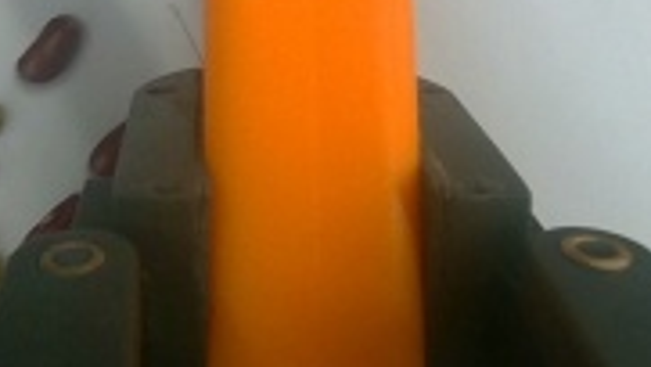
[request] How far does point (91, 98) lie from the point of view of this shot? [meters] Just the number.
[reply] 0.146
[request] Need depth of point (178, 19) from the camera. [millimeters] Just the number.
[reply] 156
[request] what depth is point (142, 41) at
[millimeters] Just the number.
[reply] 152
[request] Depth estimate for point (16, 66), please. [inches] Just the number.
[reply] 5.5
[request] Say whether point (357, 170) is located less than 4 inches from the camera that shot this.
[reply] yes
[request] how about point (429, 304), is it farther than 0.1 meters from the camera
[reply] no
